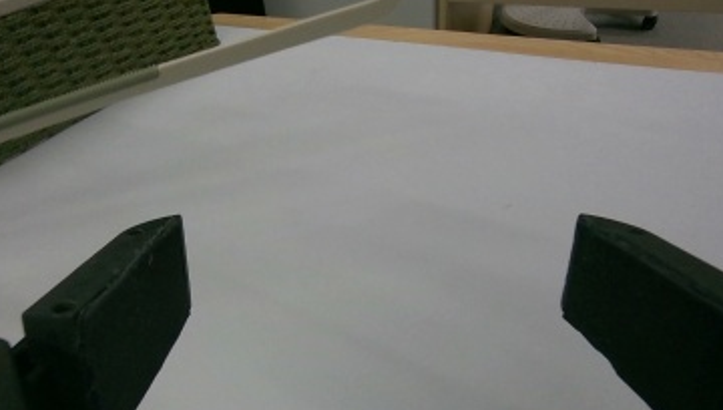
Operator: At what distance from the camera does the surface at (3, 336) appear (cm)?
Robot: The surface at (3, 336) sits about 22.9 cm away.
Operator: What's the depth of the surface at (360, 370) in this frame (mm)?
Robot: I'd say 198 mm.
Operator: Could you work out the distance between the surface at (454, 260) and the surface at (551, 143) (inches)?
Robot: My estimate is 5.2 in.
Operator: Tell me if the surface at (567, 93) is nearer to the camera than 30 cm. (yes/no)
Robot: no
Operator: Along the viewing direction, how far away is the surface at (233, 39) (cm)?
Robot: The depth is 55.9 cm.
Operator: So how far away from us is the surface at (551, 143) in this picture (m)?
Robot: I'd estimate 0.314 m.
